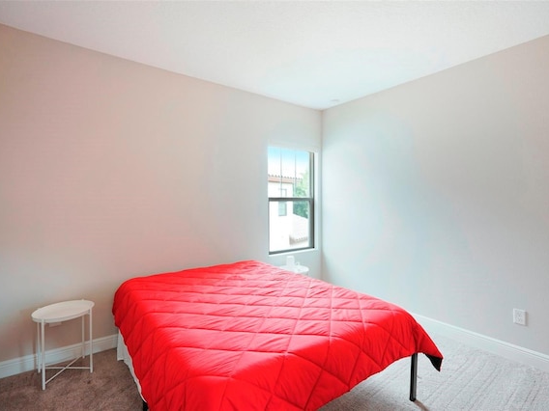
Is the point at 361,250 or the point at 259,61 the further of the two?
the point at 361,250

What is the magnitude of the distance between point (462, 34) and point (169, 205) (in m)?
2.86

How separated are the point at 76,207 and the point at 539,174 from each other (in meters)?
3.70

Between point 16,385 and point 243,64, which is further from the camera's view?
point 243,64

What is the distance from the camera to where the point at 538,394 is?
1973mm

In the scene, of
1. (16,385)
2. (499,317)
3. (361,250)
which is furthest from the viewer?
(361,250)

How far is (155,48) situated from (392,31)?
1896 mm

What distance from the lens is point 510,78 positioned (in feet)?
8.00

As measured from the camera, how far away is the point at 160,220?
2913mm

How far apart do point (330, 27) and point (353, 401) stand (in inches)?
101

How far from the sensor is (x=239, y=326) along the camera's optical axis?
5.50 feet

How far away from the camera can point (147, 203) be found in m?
2.83

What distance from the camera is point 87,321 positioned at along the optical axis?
258cm

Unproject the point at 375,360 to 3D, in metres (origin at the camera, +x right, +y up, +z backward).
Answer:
(0.54, -0.83, -1.60)

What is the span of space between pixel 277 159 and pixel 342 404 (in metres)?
2.77

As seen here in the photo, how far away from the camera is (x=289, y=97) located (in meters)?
3.67

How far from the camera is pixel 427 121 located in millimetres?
3016

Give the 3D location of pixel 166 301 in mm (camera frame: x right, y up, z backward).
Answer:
(-737, -659, -2080)

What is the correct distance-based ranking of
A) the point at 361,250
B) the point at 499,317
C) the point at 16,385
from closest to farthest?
the point at 16,385 < the point at 499,317 < the point at 361,250

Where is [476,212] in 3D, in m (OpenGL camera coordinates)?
(1.81, -0.07, -2.66)

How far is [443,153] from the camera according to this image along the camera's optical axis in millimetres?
2894

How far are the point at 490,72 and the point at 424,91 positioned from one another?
0.58 metres
